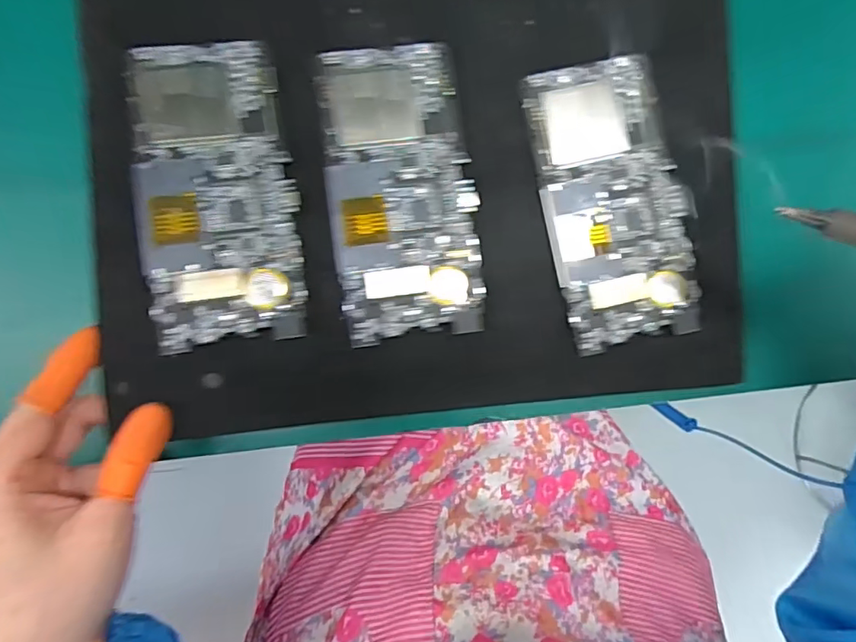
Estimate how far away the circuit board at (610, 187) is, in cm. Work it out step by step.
Endpoints: (589, 62), (646, 335)
Real size ≈ 15.4 cm
Size in the image = √((646 − 589)² + (335 − 62)²) = 279 px
Focal length ≈ 530 px
Distance from the camera = focal length × real size / size in the image = 530 × 15.4 / 279 = 29.3 cm
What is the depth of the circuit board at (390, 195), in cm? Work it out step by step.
Endpoints: (386, 47), (422, 331)
Real size ≈ 15.2 cm
Size in the image = √((422 − 386)² + (331 − 47)²) = 286 px
Distance from the camera = focal length × real size / size in the image = 530 × 15.2 / 286 = 28.2 cm
